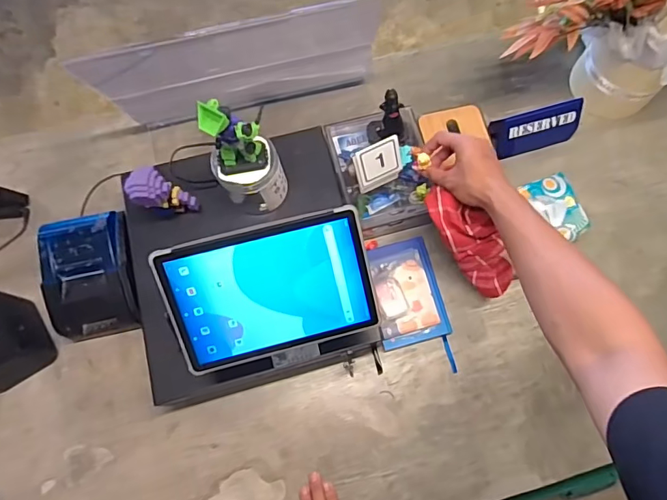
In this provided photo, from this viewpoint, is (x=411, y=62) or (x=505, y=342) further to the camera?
(x=411, y=62)

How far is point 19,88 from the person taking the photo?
1875mm

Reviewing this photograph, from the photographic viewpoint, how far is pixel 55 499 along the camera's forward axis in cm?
74.1

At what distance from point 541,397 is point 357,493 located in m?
0.326

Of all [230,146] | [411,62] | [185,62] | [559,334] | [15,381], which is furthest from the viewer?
[411,62]

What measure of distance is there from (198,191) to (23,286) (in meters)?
0.416

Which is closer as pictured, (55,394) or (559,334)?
(559,334)

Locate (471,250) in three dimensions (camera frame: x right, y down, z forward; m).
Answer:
(0.203, 0.001, 0.680)

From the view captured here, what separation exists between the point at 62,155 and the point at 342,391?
65.3 cm

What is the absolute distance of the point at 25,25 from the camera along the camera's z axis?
1.964 m

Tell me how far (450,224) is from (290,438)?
0.411 m

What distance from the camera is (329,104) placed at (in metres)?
0.905

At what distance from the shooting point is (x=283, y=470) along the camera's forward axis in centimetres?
73.0

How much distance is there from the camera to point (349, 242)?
0.572m

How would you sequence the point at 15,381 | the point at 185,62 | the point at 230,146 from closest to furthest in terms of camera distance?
1. the point at 230,146
2. the point at 15,381
3. the point at 185,62

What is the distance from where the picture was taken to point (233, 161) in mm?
658

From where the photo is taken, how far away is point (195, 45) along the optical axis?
86.1 cm

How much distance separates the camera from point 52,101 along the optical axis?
186.6 centimetres

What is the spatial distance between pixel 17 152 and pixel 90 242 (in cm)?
30.1

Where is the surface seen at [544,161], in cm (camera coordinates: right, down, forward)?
(40.3, -16.9, 87.9)

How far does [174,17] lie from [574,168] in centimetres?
163.6

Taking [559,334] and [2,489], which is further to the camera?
[2,489]

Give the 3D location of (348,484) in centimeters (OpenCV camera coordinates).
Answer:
(2.4, 35.4, 71.8)
